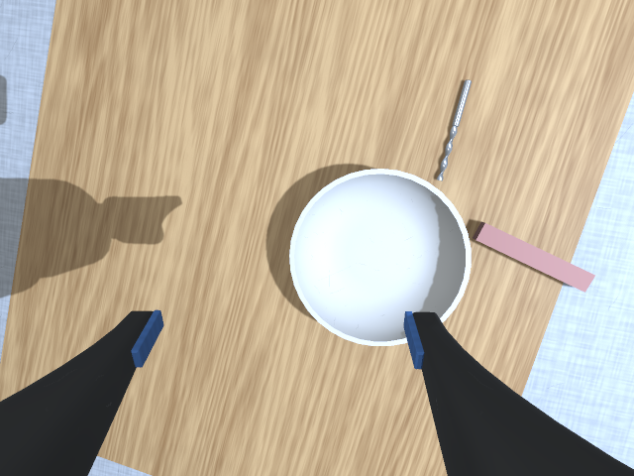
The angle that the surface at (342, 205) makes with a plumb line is 53 deg.
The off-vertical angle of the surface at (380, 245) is 90 deg.
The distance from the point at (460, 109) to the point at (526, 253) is 0.094m.
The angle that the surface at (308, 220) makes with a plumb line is 28 deg.
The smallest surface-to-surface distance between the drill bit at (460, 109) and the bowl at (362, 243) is 0.017m.
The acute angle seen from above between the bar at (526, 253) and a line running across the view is 25 deg.
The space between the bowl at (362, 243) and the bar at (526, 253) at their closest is 0.012m.
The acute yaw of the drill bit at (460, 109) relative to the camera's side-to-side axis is 76 deg.
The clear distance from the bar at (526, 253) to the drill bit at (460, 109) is 0.034m.
